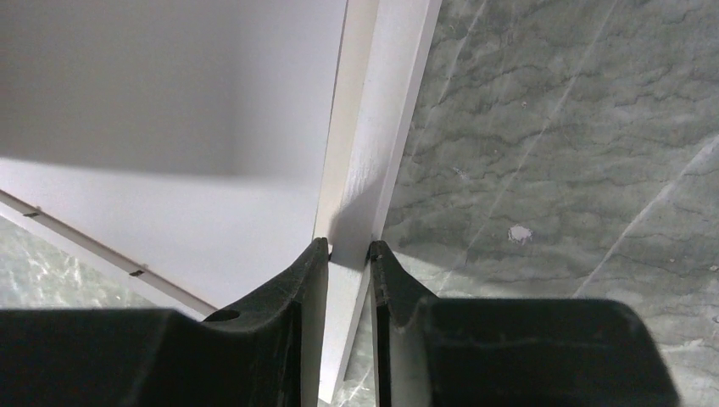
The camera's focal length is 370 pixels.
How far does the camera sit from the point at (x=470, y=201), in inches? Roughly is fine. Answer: 5 inches.
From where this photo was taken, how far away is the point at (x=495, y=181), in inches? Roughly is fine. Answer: 5 inches.
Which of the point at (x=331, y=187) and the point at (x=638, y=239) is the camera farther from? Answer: The point at (x=331, y=187).
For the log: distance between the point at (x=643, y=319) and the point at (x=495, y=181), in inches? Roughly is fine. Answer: 3 inches.
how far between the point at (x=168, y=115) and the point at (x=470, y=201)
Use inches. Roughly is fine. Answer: 6 inches.
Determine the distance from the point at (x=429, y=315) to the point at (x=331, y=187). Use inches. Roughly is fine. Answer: 5 inches.
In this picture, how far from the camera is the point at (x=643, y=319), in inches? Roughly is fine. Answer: 5 inches.
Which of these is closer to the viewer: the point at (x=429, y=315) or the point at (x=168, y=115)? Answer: The point at (x=429, y=315).
